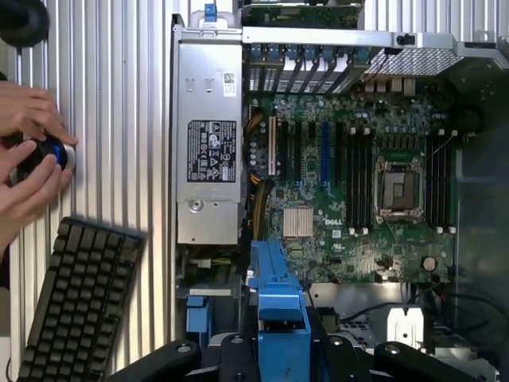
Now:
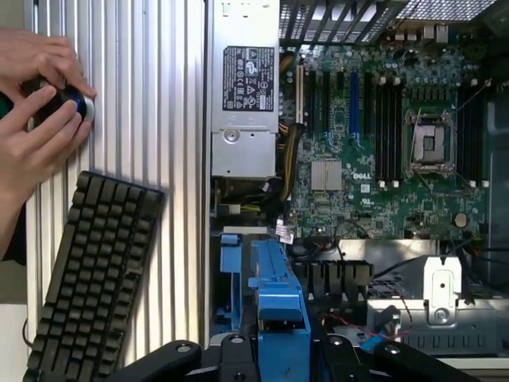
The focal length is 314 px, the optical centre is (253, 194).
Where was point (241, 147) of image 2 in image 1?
[205, 216]
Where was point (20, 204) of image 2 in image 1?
[3, 247]
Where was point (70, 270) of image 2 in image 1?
[51, 314]
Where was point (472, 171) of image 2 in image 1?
[441, 217]
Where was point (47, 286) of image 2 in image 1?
[29, 327]
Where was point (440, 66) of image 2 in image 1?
[409, 115]
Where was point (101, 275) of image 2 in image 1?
[81, 319]
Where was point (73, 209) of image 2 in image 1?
[54, 256]
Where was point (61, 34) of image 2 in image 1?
[43, 84]
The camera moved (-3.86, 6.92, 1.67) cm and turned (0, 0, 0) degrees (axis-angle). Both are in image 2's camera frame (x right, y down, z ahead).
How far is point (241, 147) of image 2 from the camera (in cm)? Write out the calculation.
In image 1: (205, 216)
Lens distortion: small
Without the rotation = (205, 216) rotated by (0, 0, 0) degrees = (205, 216)
Parallax in y = 216 - 147 = 69 px
Pixels from centre = 216 - 194 = 22 px
Depth = (focal length · move down - pixels from centre · move ahead) / parallax = (314 · 6.92 - 22 · 1.67) / 69 = (2172.88 - 36.74) / 69 = 2136.14 / 69 = 31.0 cm
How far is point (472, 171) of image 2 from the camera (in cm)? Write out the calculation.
In image 1: (441, 217)
Lens distortion: small
Without the rotation = (441, 217) rotated by (0, 0, 0) degrees = (441, 217)
Parallax in y = 217 - 171 = 46 px
Pixels from centre = 217 - 194 = 23 px
Depth = (focal length · move down - pixels from centre · move ahead) / parallax = (314 · 6.92 - 23 · 1.67) / 46 = (2172.88 - 38.41) / 46 = 2134.47 / 46 = 46.4 cm
